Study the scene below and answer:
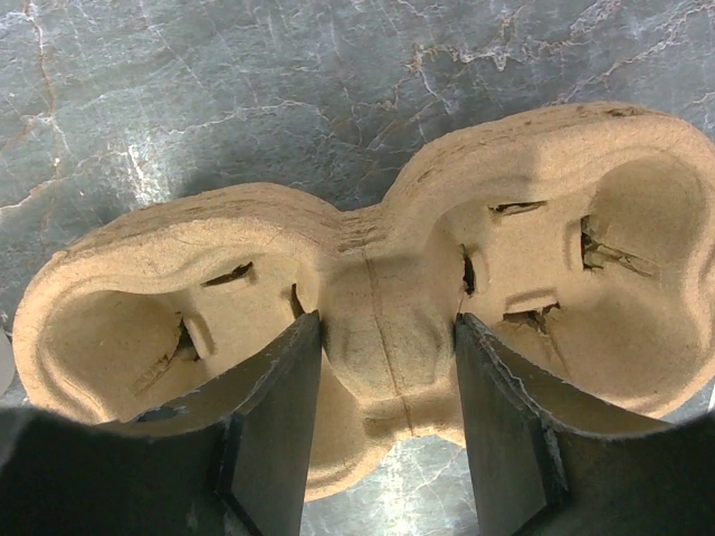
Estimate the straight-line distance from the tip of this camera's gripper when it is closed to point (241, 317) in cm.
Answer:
6.4

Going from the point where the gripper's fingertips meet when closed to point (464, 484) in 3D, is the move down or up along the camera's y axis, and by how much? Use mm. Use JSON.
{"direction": "down", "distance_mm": 105}

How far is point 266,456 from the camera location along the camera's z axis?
0.274 feet

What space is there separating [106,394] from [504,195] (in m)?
0.135

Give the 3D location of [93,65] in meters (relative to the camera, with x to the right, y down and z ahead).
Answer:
(-0.098, -0.075, 0.186)

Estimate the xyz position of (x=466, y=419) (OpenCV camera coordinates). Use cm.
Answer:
(2.9, 4.0, 12.4)

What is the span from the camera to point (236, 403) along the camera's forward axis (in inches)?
3.21

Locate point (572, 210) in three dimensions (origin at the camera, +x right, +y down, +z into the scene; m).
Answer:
(0.078, -0.021, 0.169)

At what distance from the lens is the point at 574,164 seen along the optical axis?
0.124 metres

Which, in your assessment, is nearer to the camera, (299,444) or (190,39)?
(299,444)

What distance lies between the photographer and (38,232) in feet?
0.690

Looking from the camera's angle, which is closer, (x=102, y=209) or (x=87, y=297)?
(x=87, y=297)

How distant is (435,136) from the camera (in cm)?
19.5

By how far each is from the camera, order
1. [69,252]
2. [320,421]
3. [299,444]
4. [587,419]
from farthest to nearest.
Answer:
[320,421]
[69,252]
[299,444]
[587,419]

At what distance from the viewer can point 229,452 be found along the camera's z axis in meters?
0.066

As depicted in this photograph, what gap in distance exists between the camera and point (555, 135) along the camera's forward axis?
0.404ft

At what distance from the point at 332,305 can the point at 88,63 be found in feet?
0.442

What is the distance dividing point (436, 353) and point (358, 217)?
4.8 centimetres

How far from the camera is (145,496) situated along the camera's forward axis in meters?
0.051

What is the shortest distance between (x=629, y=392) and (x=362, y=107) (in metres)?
0.143

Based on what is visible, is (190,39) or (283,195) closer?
(283,195)

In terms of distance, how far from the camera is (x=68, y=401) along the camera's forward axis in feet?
0.497

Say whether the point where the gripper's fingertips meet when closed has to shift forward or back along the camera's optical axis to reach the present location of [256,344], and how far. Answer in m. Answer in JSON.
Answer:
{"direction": "forward", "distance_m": 0.040}

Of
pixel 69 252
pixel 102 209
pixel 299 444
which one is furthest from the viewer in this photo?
pixel 102 209

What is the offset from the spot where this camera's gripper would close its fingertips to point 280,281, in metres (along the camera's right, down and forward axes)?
(-0.037, -0.012, 0.030)

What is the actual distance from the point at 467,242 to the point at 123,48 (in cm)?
14.5

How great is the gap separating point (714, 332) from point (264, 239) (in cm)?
13.8
